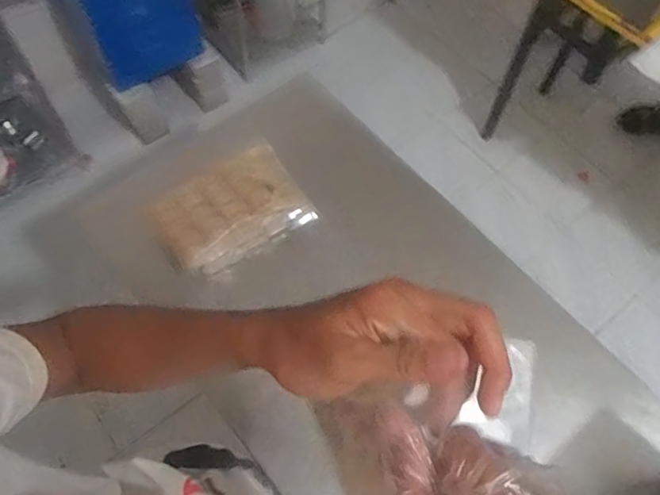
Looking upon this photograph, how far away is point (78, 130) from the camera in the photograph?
1.889 m

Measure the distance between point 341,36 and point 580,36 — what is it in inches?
35.04

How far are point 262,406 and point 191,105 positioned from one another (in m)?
1.418

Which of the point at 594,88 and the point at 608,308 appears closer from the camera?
the point at 608,308

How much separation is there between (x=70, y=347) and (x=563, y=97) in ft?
6.942

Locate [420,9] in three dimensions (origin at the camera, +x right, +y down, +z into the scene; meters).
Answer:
(0.360, -0.953, 2.183)

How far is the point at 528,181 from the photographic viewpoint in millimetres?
1937

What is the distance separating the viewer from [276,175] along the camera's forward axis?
860mm

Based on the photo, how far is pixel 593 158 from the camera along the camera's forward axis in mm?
2061

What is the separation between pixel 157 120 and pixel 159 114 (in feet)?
0.071

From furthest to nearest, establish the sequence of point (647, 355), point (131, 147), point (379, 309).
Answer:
point (131, 147) → point (647, 355) → point (379, 309)

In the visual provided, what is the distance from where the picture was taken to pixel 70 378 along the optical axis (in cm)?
43.3

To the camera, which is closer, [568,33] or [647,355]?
[647,355]

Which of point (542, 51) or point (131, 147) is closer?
point (131, 147)

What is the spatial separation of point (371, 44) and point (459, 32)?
0.341 m

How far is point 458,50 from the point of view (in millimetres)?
2095

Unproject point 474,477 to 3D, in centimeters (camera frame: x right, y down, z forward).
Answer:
(6.6, 10.5, 24.9)

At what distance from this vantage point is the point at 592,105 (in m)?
2.075

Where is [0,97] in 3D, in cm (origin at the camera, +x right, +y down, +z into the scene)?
(-90.0, -41.1, 149.1)

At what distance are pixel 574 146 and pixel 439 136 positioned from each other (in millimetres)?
531

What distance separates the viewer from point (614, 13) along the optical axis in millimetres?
1332

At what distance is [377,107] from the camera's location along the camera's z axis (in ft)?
6.862

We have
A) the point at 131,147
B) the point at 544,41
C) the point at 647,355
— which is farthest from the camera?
the point at 544,41
